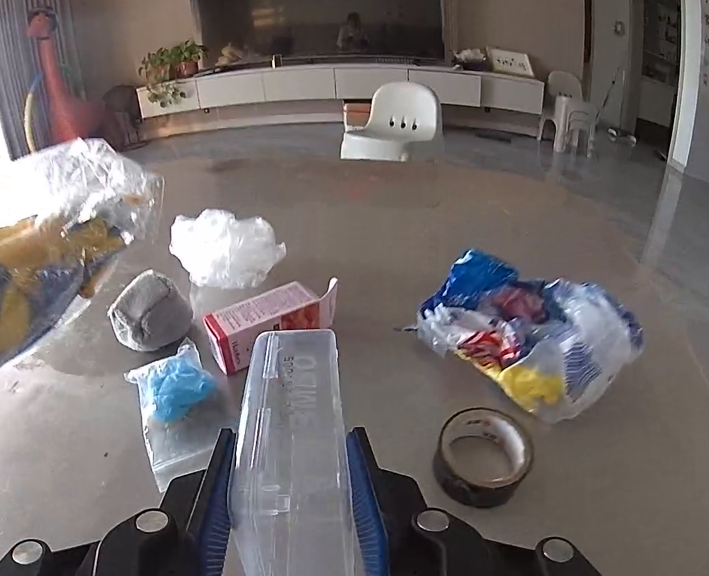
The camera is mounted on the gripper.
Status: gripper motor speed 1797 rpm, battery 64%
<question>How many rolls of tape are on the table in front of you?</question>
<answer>Just one.</answer>
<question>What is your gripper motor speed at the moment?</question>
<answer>1797 rpm.</answer>
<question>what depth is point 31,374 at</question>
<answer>Measured from the camera, point 31,374 is 0.233 metres away.</answer>
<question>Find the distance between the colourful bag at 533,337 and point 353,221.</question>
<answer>Measured in 3D, the distance from the colourful bag at 533,337 to point 353,221 is 0.259 metres.</answer>
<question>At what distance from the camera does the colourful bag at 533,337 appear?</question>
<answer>The depth of the colourful bag at 533,337 is 0.198 metres.</answer>
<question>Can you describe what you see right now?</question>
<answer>I see my gripper holding a clear plastic case over a table scattered with plastic bags, a small box, a grey bundle and a roll of tape, with a living room behind it.</answer>
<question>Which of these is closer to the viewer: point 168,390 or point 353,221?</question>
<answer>Between point 168,390 and point 353,221, the one closer to the camera is point 168,390.</answer>
